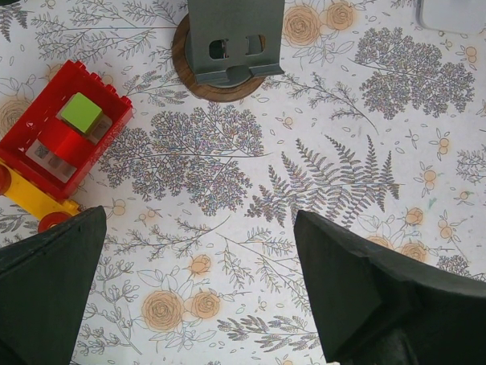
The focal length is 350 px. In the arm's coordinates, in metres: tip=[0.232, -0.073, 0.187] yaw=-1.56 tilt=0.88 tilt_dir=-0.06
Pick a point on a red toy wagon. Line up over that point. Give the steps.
Red toy wagon: at (34, 168)
Where the gripper would land: (183, 196)
Gap right in the picture ≈ -0.127 m
Gap up in the picture ≈ 0.025 m
Picture right, in the arm's axes = (cos(yaw), sin(yaw)) = (cos(-1.56), sin(-1.56)) = (0.011, -1.000)
Picture up, in the arm's axes = (-sin(yaw), cos(yaw)) = (1.000, 0.011)
Move = gap right · picture right + gap up · picture up = -0.127 · (0.011, -1.000) + 0.025 · (1.000, 0.011) = (0.024, 0.127) m
New position = tip + move = (0.232, -0.073) + (0.024, 0.127) = (0.256, 0.054) m
Distance to move = √(0.024² + 0.127²) = 0.129 m
Already lined up (within 0.02 m)? 0.129 ≥ 0.02, so no
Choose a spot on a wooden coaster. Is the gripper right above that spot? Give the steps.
Wooden coaster: at (219, 95)
Where the gripper would land: (183, 196)
Gap right in the picture ≈ 0.033 m
Gap up in the picture ≈ 0.095 m
Picture right, in the arm's axes = (cos(yaw), sin(yaw)) = (cos(-1.56), sin(-1.56)) = (0.011, -1.000)
Picture up, in the arm's axes = (-sin(yaw), cos(yaw)) = (1.000, 0.011)
Move = gap right · picture right + gap up · picture up = 0.033 · (0.011, -1.000) + 0.095 · (1.000, 0.011) = (0.095, -0.032) m
New position = tip + move = (0.232, -0.073) + (0.095, -0.032) = (0.327, -0.105) m
Distance to move = √(0.095² + (-0.032)²) = 0.100 m
Lined up (within 0.02 m)? 0.100 ≥ 0.02, so no
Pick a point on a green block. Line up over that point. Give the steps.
Green block: at (82, 112)
Where the gripper would land: (183, 196)
Gap right in the picture ≈ -0.086 m
Gap up in the picture ≈ 0.072 m
Picture right, in the arm's axes = (cos(yaw), sin(yaw)) = (cos(-1.56), sin(-1.56)) = (0.011, -1.000)
Picture up, in the arm's axes = (-sin(yaw), cos(yaw)) = (1.000, 0.011)
Move = gap right · picture right + gap up · picture up = -0.086 · (0.011, -1.000) + 0.072 · (1.000, 0.011) = (0.071, 0.087) m
New position = tip + move = (0.232, -0.073) + (0.071, 0.087) = (0.303, 0.014) m
Distance to move = √(0.071² + 0.087²) = 0.112 m
Already lined up (within 0.02 m)? 0.112 ≥ 0.02, so no
